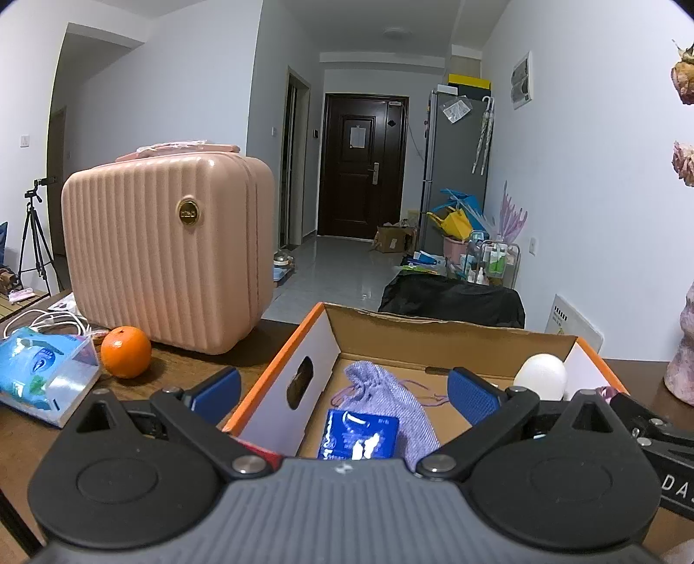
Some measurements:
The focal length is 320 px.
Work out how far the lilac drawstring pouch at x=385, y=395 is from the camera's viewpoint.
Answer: 26.8 centimeters
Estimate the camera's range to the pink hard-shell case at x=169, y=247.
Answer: 31.6 centimeters
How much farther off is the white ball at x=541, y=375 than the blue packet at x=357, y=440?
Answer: 7.8 centimeters
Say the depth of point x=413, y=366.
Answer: 38.3 centimeters
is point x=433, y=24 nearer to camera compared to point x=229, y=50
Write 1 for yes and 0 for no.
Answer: 0
